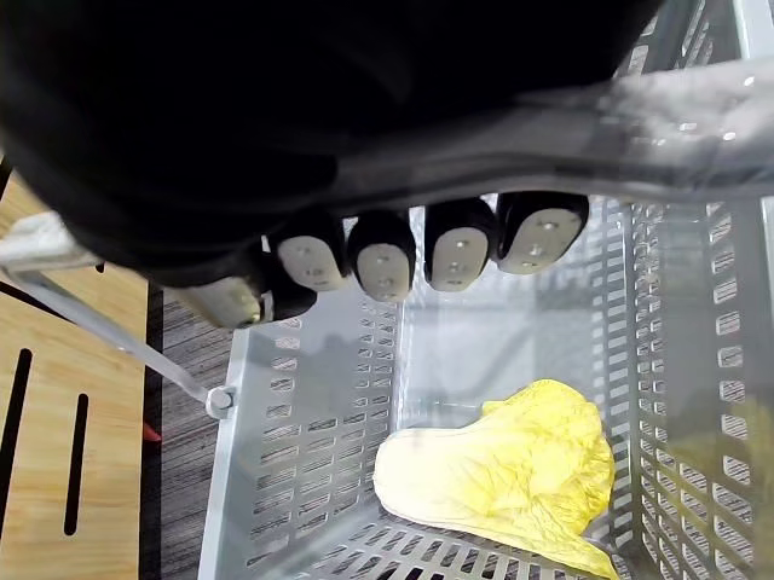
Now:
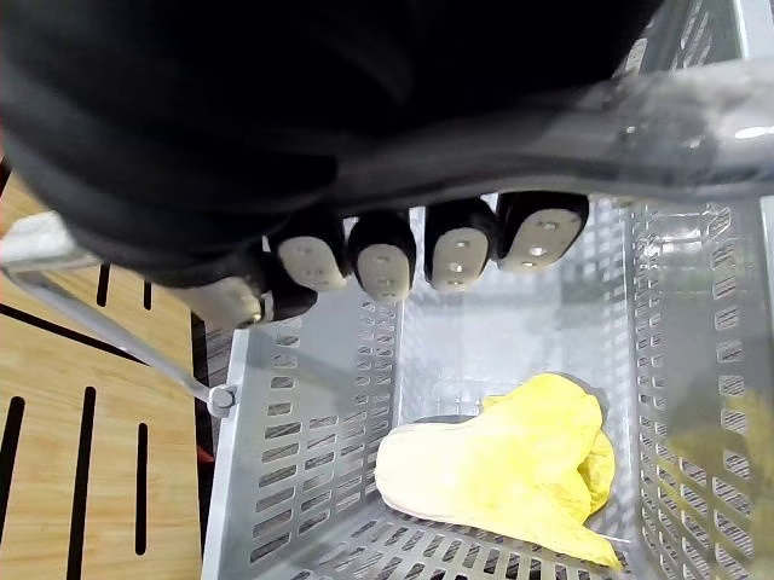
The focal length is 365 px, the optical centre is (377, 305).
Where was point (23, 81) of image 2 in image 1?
on the gripper
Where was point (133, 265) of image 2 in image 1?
on the gripper
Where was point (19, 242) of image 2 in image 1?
on the gripper
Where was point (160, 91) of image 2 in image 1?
on the gripper
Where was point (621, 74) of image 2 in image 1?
on the gripper
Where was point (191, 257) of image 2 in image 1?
on the gripper
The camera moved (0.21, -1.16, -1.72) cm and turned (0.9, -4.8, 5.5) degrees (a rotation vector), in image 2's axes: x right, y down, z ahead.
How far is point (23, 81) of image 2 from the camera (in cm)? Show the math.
In image 1: it moves with the camera, so can't triangulate
Estimated depth ≈ 4.2 cm
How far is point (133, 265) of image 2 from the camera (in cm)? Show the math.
In image 1: it moves with the camera, so can't triangulate
Estimated depth ≈ 6.9 cm
